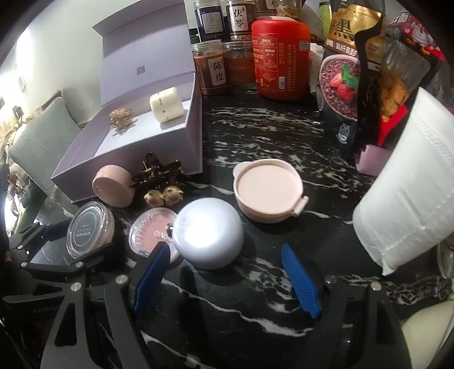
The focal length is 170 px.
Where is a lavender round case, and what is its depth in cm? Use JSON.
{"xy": [208, 233], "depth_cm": 10.7}
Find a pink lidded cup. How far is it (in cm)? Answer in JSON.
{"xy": [268, 193], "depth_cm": 13.9}
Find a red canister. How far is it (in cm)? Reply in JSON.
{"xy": [279, 57], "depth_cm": 19.7}
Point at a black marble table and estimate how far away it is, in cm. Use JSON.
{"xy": [269, 136], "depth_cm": 21.0}
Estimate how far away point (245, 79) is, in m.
0.29
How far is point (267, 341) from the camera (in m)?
0.09
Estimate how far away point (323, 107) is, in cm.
18.8
